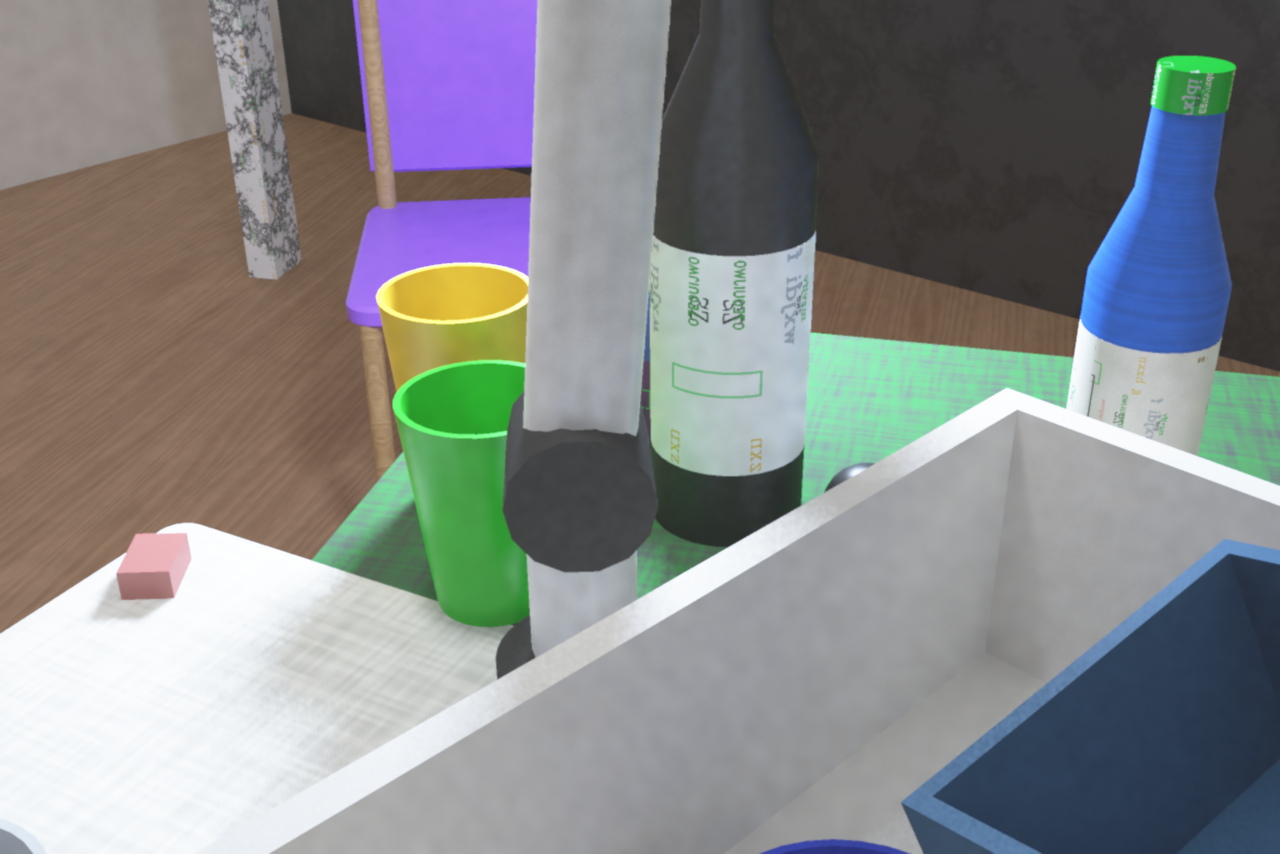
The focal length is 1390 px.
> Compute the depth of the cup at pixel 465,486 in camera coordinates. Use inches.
22.6 inches
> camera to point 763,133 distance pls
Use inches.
23.1 inches
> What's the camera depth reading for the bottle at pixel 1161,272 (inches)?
22.9 inches
